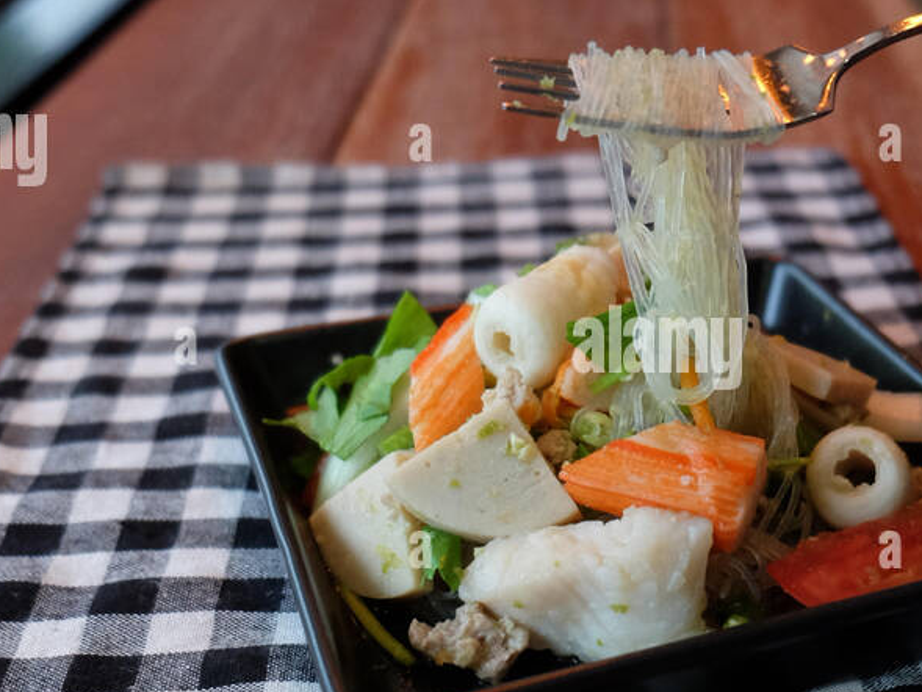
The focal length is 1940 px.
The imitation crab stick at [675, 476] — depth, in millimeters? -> 531 millimeters
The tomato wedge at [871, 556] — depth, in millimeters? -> 535 millimeters
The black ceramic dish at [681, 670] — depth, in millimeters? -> 481 millimeters
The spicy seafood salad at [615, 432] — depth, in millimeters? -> 566 millimeters
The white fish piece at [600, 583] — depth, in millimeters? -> 500 millimeters
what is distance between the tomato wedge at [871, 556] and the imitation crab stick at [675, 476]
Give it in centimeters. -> 5.9 centimeters
